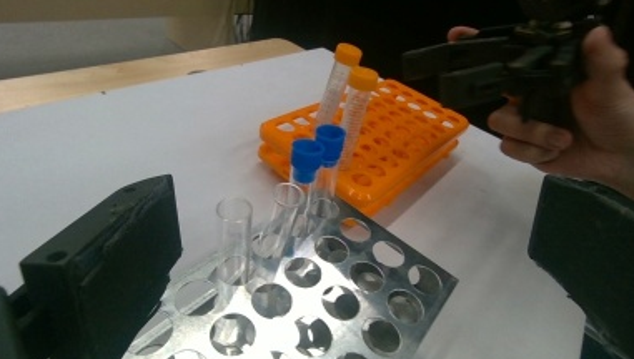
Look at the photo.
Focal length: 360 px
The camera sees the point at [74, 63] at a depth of 1.663 metres.
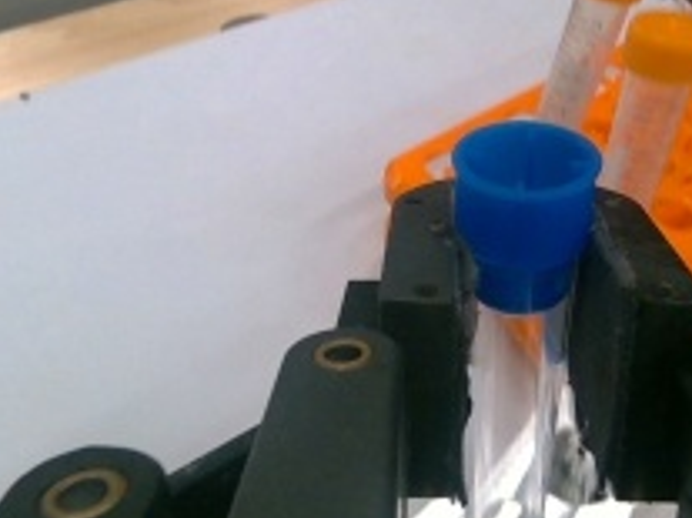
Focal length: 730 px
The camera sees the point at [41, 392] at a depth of 0.241 metres.
